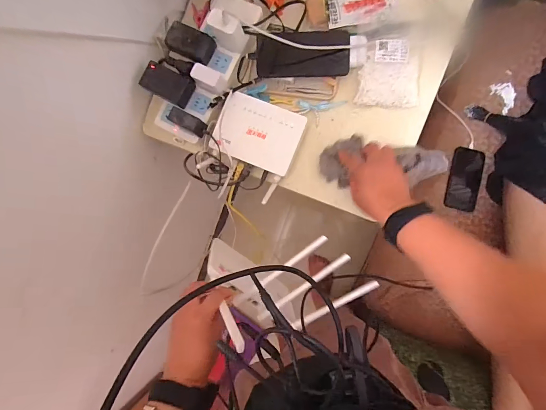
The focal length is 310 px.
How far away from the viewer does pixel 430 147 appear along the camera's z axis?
860 millimetres

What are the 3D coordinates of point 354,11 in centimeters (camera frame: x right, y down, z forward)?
(14.2, -33.4, 53.8)

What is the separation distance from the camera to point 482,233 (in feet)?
2.708

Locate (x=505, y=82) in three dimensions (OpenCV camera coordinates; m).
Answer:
(0.625, -0.329, 0.836)

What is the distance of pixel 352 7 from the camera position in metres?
0.539

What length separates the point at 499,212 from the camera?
2.700ft

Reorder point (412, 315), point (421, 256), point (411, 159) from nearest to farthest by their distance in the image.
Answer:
point (421, 256) → point (411, 159) → point (412, 315)

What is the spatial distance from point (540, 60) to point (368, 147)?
0.708 metres

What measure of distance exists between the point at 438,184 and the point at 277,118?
0.549m

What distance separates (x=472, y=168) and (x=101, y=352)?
100.3cm

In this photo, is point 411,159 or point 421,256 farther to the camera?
point 411,159

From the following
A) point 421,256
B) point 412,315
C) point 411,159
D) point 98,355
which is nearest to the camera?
point 421,256

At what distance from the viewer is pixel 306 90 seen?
0.561 m

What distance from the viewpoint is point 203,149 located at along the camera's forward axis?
0.563 m

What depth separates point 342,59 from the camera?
53.4cm

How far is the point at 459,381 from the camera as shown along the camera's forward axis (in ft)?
2.136

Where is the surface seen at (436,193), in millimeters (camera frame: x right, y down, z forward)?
(444, -32, 843)

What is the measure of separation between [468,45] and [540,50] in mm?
193

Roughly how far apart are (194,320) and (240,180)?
0.252 m

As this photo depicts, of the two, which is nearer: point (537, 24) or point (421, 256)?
point (421, 256)

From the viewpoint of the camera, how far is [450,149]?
850mm

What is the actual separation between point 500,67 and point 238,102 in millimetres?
755

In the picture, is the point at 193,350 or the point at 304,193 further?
the point at 304,193
